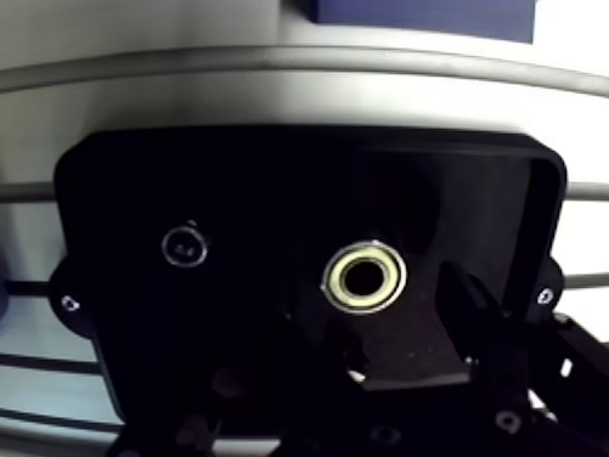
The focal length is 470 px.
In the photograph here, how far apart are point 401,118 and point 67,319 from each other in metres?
0.170

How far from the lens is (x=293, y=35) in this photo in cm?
15.7

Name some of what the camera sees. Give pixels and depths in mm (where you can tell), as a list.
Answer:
- shallow black tray (260,170): 169 mm
- smaller ring (185,246)
- small metal ring bearing (364,278)

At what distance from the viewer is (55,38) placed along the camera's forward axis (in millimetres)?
149

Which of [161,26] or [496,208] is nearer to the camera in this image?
[161,26]

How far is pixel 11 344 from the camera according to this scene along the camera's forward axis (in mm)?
212

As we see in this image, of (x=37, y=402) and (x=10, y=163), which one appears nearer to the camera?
(x=10, y=163)

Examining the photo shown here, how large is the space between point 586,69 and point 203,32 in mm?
156

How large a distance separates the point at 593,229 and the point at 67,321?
0.257 metres

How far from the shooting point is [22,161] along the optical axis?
0.170 meters

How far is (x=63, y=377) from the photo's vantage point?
22.3 cm

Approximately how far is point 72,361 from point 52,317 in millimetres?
31

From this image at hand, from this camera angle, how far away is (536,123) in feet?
0.574

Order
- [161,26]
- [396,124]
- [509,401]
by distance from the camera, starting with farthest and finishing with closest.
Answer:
[396,124] > [161,26] > [509,401]

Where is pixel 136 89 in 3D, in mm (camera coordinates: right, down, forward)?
(-63, -53, 163)

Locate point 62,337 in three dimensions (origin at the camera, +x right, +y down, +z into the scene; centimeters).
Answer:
(-12.3, 5.6, 21.1)

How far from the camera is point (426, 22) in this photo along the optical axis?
0.435 feet

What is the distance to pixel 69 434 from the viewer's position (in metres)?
0.246
